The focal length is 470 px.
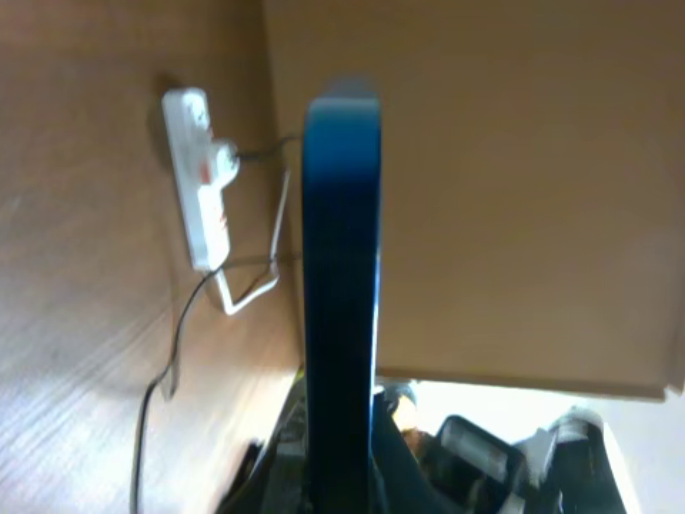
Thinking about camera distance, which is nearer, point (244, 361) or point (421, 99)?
point (244, 361)

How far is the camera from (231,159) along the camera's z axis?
1.781ft

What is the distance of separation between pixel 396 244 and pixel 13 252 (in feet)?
2.274

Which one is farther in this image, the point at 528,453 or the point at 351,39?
the point at 351,39

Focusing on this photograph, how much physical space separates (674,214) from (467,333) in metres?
0.435

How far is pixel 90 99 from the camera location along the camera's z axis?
0.398 m

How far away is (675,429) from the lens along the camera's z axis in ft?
8.356

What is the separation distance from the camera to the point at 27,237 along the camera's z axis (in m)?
0.334

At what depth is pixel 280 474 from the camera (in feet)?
0.210

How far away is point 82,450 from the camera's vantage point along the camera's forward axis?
1.257ft

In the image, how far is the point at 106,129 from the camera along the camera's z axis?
41.7 cm

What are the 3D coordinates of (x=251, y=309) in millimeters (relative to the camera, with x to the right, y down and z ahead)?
(-149, 85, 764)

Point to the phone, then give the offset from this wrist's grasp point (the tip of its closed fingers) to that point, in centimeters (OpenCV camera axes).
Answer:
(341, 271), offset (-0.1, -3.2, -3.4)

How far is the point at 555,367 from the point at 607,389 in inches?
4.34

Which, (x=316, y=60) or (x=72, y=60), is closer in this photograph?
(x=72, y=60)

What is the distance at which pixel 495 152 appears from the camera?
2.705 feet

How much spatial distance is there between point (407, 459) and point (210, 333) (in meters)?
0.582

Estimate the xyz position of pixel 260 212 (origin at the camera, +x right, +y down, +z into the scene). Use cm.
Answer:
(-14.2, -7.8, 80.6)
